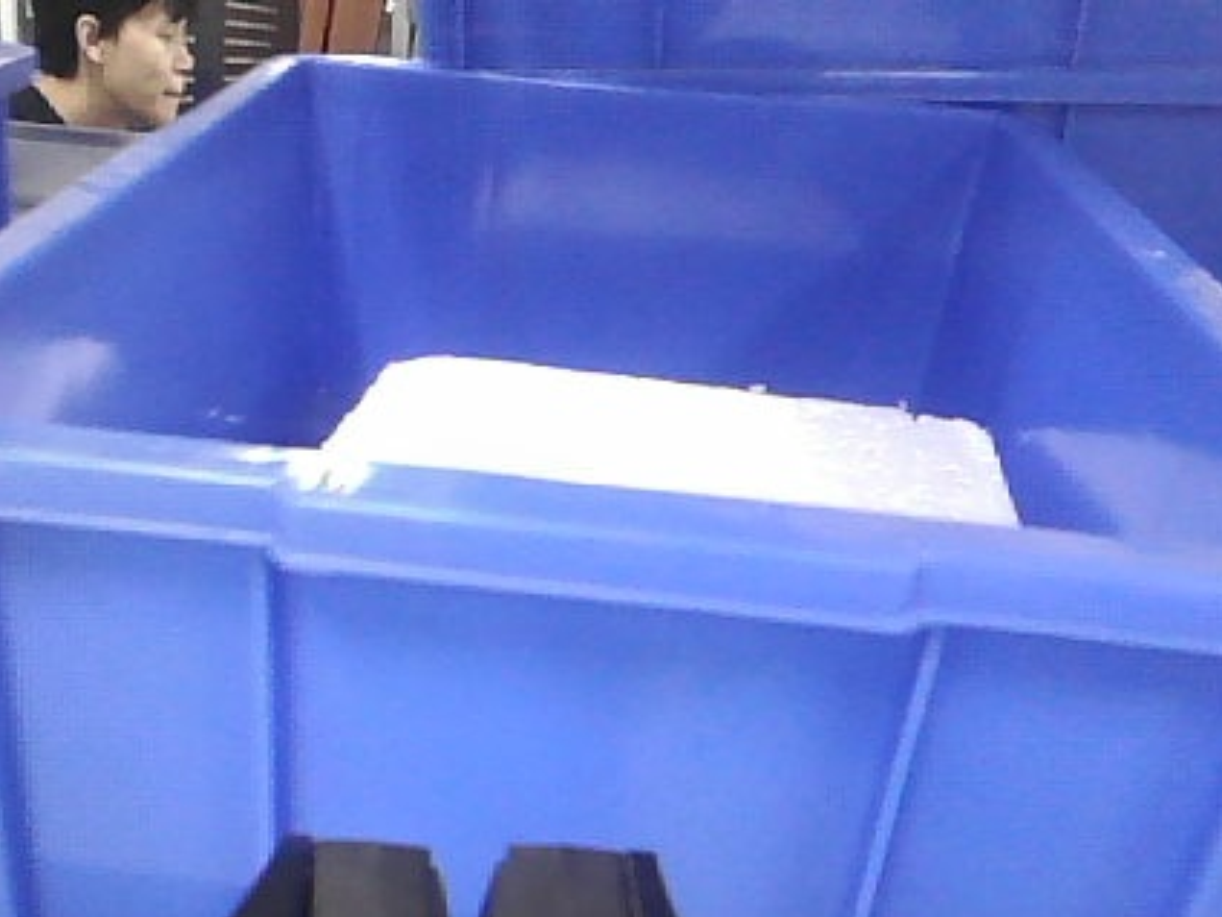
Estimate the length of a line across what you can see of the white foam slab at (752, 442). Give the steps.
Real span ≈ 25.4 cm
Edge pixels: (340, 422), (996, 454)
Span in pixels = sqrt((996 - 340)^2 + (454 - 422)^2) = 657 px
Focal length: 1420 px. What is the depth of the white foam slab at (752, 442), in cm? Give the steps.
Depth = focal length * real span / span in pixels = 1420 * 25.4 / 657 = 54.9 cm
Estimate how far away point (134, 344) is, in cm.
46.1
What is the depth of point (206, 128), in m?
0.55
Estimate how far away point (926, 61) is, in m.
0.67
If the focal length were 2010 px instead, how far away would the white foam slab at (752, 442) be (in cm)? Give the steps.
Depth = focal length * real span / span in pixels = 2010 * 25.4 / 657 = 77.7 cm
